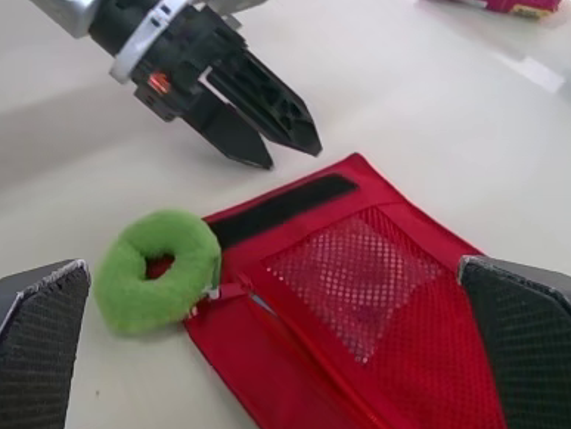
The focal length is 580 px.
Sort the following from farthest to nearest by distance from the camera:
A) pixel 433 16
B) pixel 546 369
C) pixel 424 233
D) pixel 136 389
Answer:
pixel 433 16, pixel 424 233, pixel 136 389, pixel 546 369

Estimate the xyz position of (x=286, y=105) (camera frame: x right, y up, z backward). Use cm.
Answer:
(0.0, 6.3, -34.2)

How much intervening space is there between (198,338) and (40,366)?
0.22 meters

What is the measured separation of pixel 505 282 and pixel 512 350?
0.01m

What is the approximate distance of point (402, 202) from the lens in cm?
38.1

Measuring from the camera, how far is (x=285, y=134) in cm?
34.4

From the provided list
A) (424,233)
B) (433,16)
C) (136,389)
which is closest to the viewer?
(136,389)

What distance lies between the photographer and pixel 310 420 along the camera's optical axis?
26.3 cm

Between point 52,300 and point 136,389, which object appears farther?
point 136,389

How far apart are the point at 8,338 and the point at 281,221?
28.4 centimetres

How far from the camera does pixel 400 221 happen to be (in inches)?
14.38

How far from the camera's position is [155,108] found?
34.1 centimetres

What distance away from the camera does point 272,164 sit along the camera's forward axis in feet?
1.26

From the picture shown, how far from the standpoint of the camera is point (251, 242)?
0.33 meters

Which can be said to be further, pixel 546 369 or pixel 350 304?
pixel 350 304

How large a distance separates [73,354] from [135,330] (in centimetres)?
20.0

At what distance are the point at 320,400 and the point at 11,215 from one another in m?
0.20

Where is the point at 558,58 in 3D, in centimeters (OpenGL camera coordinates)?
(25.8, 14.9, -59.1)

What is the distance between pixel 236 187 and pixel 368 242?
8.9 centimetres

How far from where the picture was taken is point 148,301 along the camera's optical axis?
286mm

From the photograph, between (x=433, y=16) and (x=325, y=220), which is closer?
(x=325, y=220)

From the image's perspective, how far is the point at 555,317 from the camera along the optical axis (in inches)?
3.08

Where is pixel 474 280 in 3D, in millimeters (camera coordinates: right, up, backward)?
(32, -11, -103)
